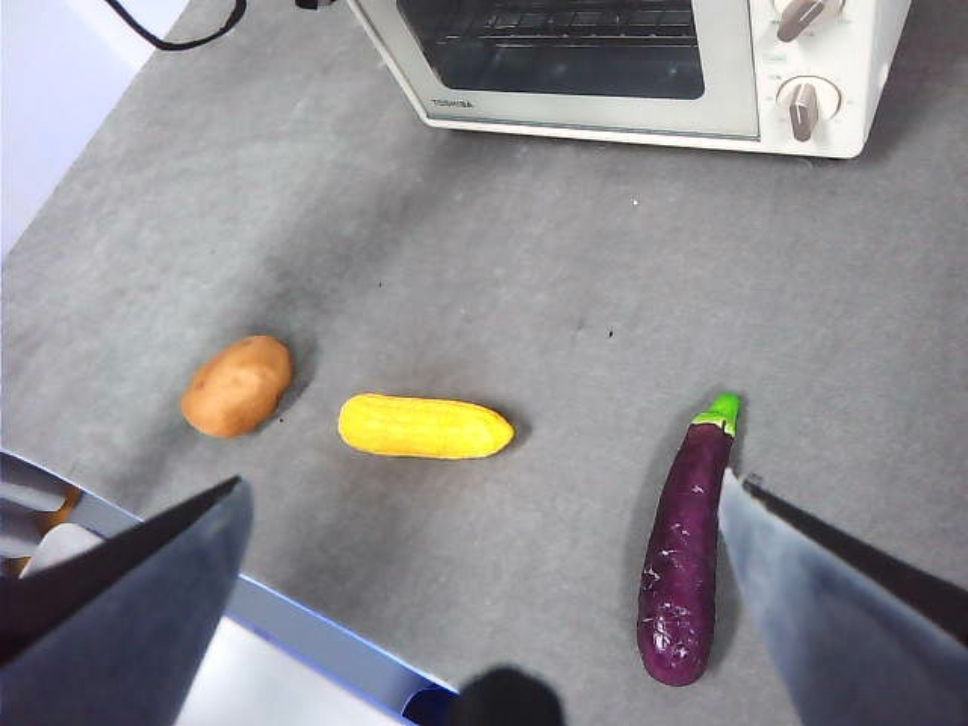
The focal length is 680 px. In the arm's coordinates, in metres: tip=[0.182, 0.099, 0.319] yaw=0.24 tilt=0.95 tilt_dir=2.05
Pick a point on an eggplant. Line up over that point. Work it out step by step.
Eggplant: at (676, 593)
Spot straight below the gripper: (673, 694)
Offset right in the picture: about 0.012 m
Offset up in the picture: about 0.043 m
Picture right, in the arm's axes = (cos(yaw), sin(yaw)) = (cos(0.24), sin(0.24)) = (0.971, 0.238)
Picture up, in the arm's axes = (-sin(yaw), cos(yaw)) = (-0.238, 0.971)
Move = offset right * picture right + offset up * picture up = 0.012 * (0.971, 0.238) + 0.043 * (-0.238, 0.971) = (0.001, 0.045) m
Goal = tip + move = (0.182, 0.099) + (0.001, 0.045) = (0.183, 0.144) m
Length of the move = sqrt(0.001^2 + 0.045^2) = 0.045 m
Lined up already (within 0.02 m)? 0.045 >= 0.02, so no
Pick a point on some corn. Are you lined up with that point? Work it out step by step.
Corn: at (381, 424)
Spot straight below the gripper: (673, 694)
Offset right in the picture: about -0.172 m
Offset up in the picture: about 0.169 m
Picture right, in the arm's axes = (cos(yaw), sin(yaw)) = (cos(0.24), sin(0.24)) = (0.971, 0.238)
Picture up, in the arm's axes = (-sin(yaw), cos(yaw)) = (-0.238, 0.971)
Move = offset right * picture right + offset up * picture up = -0.172 * (0.971, 0.238) + 0.169 * (-0.238, 0.971) = (-0.207, 0.123) m
Goal = tip + move = (0.182, 0.099) + (-0.207, 0.123) = (-0.025, 0.222) m
Length of the move = sqrt((-0.207)^2 + 0.123^2) = 0.241 m
Lined up (within 0.02 m)? 0.241 >= 0.02, so no
